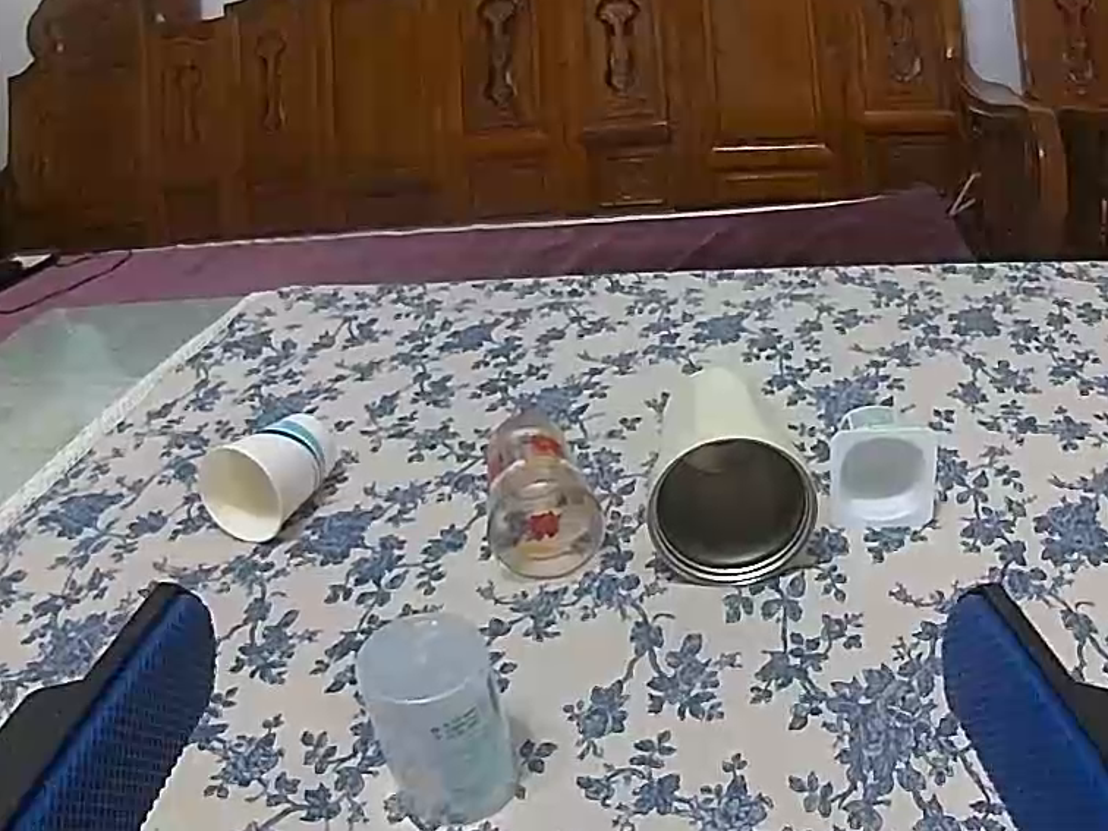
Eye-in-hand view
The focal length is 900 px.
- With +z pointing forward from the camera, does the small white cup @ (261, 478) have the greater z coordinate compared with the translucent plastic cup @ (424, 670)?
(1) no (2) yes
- 2
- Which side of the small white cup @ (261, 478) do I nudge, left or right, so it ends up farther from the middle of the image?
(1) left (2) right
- 2
